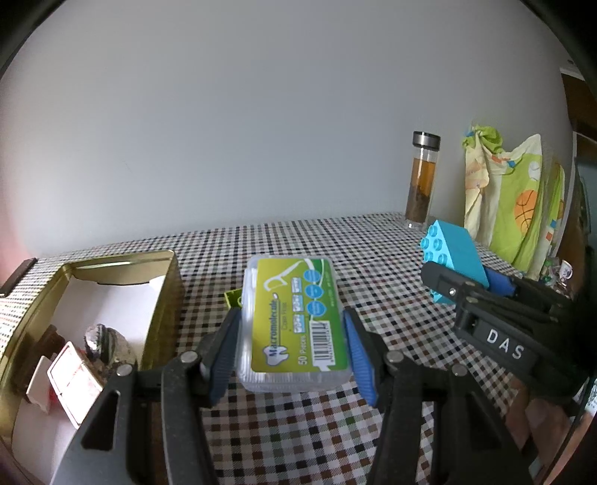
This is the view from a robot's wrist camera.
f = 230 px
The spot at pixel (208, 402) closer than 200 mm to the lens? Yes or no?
yes
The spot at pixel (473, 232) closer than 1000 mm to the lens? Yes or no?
yes
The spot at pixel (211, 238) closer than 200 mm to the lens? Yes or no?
no
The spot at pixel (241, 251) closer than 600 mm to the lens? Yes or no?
yes
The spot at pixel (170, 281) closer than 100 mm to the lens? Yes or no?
no
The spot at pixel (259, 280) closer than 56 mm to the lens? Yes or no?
no
